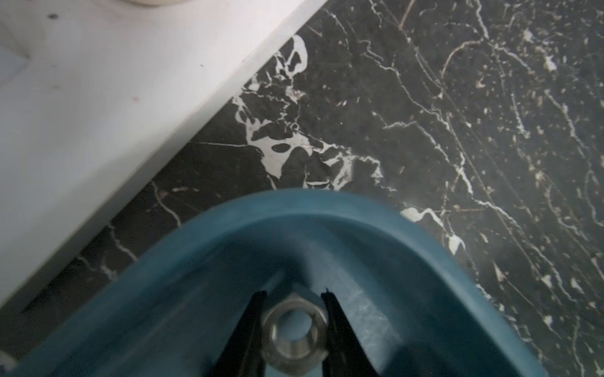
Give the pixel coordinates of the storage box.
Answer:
[293, 202]

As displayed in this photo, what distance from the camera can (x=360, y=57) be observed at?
0.393 ft

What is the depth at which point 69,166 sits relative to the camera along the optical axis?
0.298ft

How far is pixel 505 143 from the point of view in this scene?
0.13 m

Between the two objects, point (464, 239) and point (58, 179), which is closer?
point (58, 179)

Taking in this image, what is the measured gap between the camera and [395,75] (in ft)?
0.40

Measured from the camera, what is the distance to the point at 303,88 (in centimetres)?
11.6

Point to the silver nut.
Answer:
[293,332]

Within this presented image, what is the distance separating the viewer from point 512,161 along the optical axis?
4.99 inches

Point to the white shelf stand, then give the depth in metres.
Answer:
[98,114], 0.093 metres

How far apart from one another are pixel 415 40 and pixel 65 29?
0.571 feet

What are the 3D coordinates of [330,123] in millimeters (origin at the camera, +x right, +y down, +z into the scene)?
(19, -31, 116)

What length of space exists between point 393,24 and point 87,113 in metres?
0.16

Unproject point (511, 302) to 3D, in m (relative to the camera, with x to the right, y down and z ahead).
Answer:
(0.125, 0.065, 0.123)

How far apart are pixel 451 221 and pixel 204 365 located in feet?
0.49

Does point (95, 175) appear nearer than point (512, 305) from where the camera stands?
Yes

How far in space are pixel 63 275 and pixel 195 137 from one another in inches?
3.42

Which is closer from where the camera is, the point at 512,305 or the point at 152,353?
the point at 152,353

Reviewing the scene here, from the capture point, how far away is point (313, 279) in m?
0.11

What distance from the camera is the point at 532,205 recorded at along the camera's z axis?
0.417 feet
